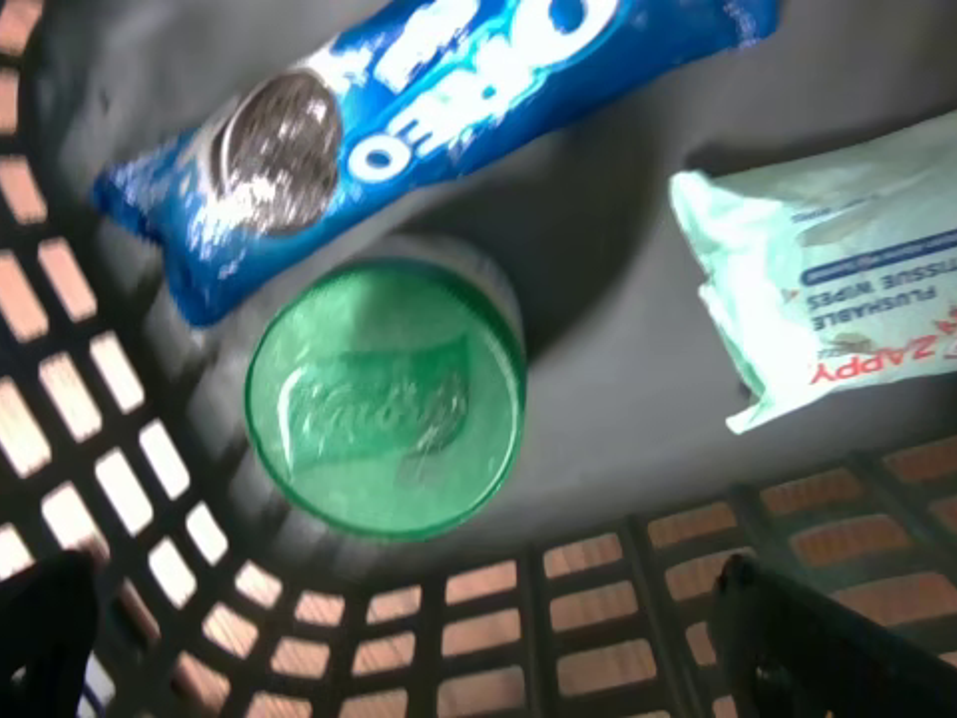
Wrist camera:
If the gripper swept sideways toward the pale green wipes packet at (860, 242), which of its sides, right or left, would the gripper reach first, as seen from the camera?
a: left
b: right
a
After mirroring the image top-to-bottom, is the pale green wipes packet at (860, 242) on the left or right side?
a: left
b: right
b
